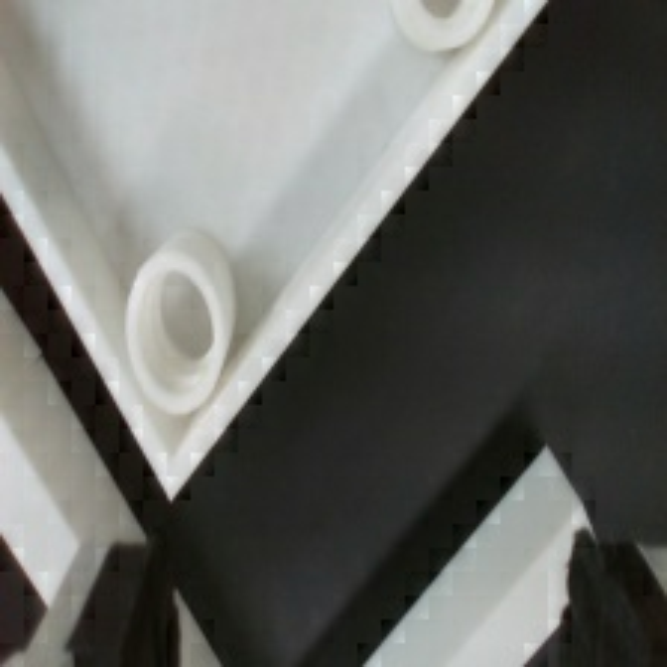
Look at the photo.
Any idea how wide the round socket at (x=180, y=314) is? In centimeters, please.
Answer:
approximately 3.6 centimeters
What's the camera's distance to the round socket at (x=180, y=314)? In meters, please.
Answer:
approximately 0.188 meters
